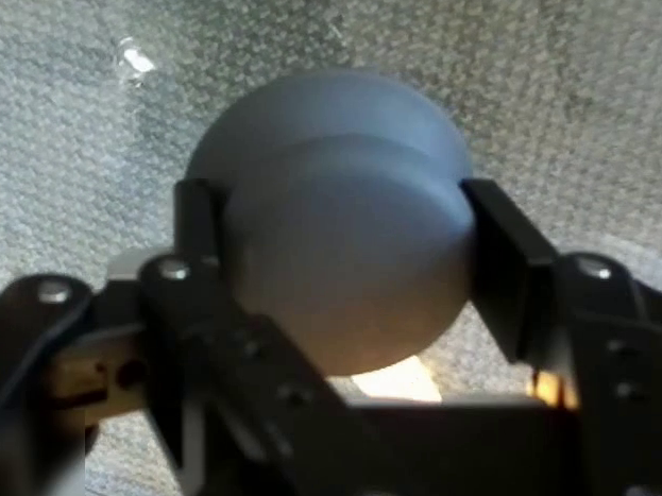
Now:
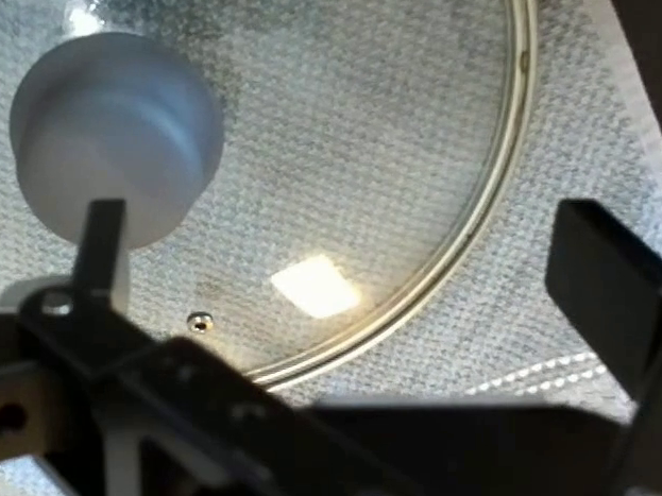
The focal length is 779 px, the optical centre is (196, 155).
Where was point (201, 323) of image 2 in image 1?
hidden
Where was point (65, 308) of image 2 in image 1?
on the gripper
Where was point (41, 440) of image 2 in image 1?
on the gripper
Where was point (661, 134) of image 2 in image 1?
out of view
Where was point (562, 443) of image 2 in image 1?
on the gripper
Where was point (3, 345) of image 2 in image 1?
on the gripper
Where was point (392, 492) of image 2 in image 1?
on the gripper
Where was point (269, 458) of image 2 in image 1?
on the gripper
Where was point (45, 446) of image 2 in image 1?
on the gripper
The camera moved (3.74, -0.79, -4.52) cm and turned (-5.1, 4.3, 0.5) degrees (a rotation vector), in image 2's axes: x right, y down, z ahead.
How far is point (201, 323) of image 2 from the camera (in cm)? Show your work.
Match in image 1: hidden, so can't triangulate
Estimated depth ≈ 30.1 cm
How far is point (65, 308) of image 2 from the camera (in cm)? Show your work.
Match in image 1: it moves with the camera, so can't triangulate
Estimated depth ≈ 11.4 cm
